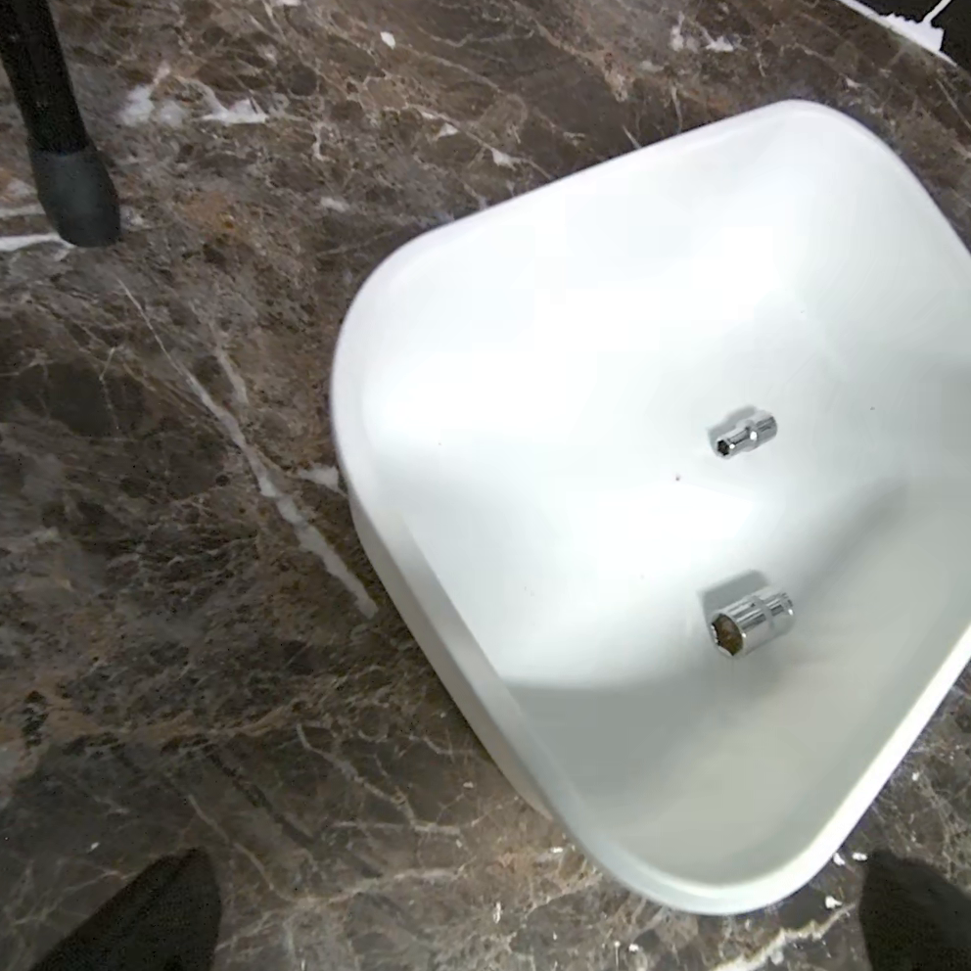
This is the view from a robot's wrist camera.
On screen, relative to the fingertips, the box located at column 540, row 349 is higher.
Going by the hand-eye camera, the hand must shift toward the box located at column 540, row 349 up.
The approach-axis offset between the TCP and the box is 17.3 centimeters.
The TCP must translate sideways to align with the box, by 0.3 centimeters to the left.
